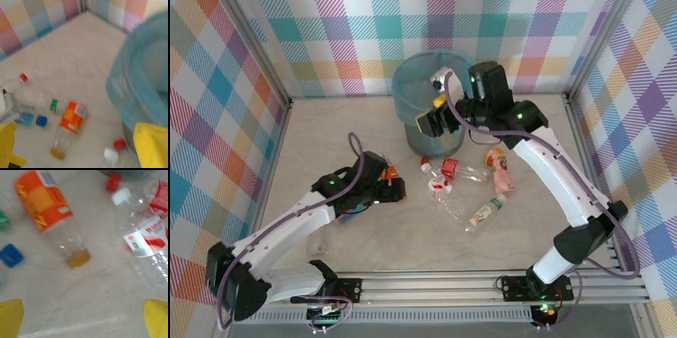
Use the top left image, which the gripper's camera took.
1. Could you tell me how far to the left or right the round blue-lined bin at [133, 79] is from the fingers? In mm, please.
right 80
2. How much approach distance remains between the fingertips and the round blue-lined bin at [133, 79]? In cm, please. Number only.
11.3
